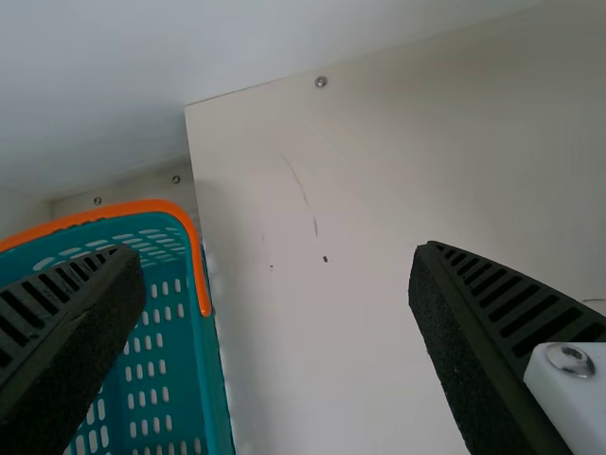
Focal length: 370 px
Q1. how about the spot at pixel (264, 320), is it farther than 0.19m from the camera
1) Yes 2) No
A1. 1

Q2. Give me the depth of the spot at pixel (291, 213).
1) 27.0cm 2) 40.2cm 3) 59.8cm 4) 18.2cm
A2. 2

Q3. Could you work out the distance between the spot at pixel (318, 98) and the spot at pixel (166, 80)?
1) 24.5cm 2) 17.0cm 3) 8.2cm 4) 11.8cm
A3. 2

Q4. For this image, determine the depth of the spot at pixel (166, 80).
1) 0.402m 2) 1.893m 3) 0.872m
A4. 1

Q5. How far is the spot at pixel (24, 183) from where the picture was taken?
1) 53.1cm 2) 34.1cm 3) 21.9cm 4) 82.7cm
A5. 1

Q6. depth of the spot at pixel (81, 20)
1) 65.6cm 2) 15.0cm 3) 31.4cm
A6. 3

